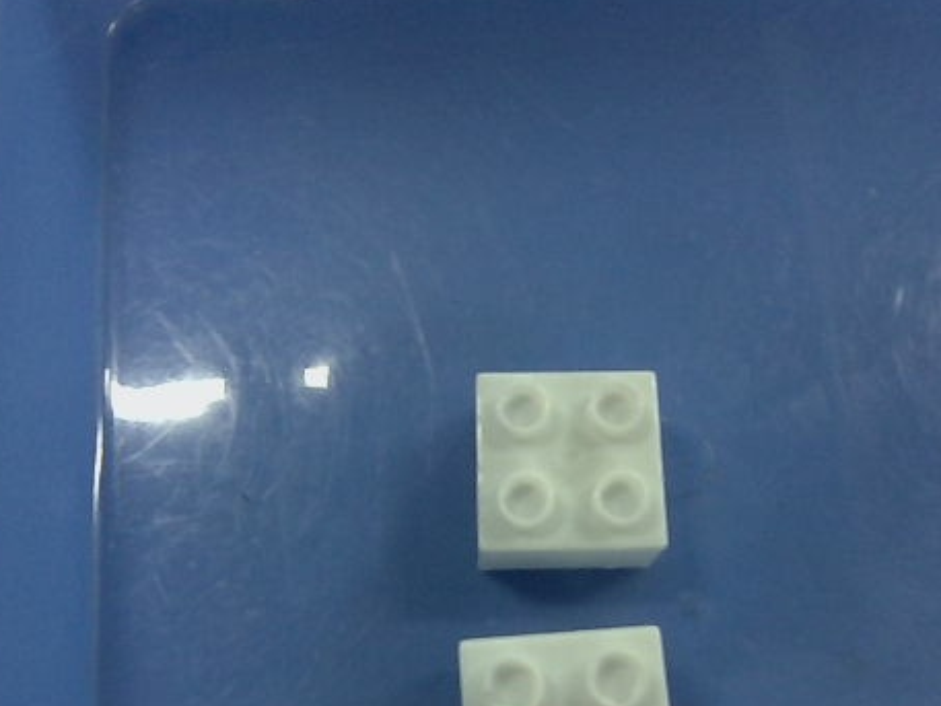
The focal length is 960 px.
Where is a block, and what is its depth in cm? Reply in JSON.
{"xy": [571, 480], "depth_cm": 16.3}
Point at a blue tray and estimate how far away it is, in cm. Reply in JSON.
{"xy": [233, 223], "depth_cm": 19.8}
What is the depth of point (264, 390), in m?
0.188
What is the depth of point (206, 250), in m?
0.196
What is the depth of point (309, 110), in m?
0.205
